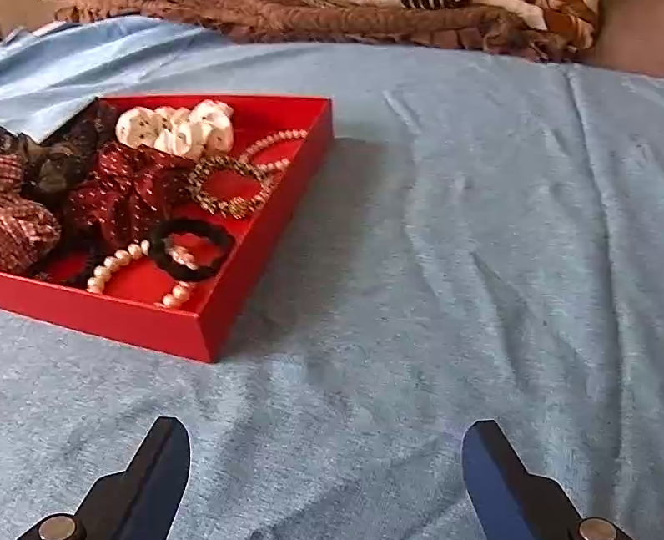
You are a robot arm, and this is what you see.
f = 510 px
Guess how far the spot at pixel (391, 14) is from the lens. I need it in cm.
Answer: 55.9
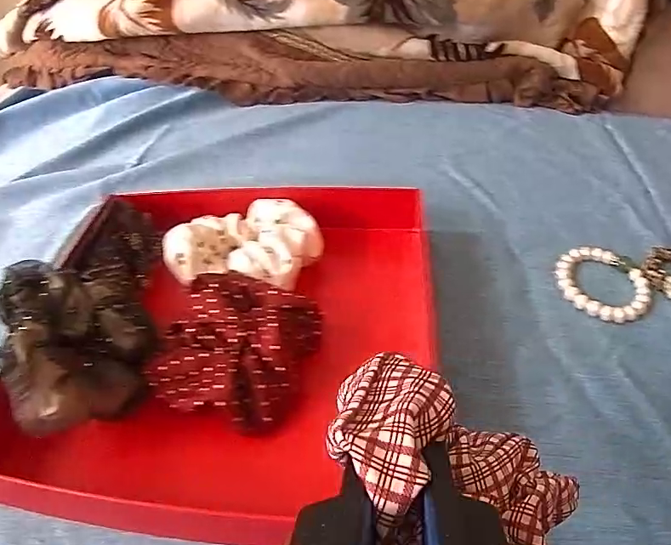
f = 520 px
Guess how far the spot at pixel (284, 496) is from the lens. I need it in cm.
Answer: 22.2
